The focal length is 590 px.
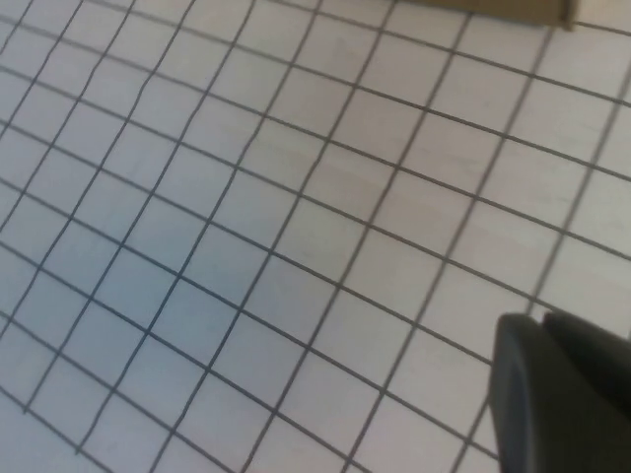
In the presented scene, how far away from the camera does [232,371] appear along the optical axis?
0.355 metres

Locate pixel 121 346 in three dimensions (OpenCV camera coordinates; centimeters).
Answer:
(-11.8, 6.6, 38.1)

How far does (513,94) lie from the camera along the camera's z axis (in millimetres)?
355

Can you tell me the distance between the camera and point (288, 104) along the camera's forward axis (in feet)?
1.293

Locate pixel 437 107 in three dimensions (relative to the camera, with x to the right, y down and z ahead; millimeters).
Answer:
(80, -83, 367)

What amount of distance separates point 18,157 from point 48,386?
176 millimetres

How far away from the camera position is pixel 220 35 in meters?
0.423

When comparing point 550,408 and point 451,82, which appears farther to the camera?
point 451,82

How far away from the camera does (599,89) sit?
341 millimetres

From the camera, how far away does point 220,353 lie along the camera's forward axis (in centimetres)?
36.1

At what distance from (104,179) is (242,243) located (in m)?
0.119

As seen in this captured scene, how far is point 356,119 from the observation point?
37.8 cm

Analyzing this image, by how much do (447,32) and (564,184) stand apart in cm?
12.4

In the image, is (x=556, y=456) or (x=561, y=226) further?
(x=561, y=226)

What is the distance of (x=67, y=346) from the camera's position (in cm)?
39.3

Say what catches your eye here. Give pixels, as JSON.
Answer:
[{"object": "box", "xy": [503, 7]}]

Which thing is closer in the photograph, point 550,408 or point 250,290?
point 550,408

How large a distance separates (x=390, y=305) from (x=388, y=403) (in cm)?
5.4
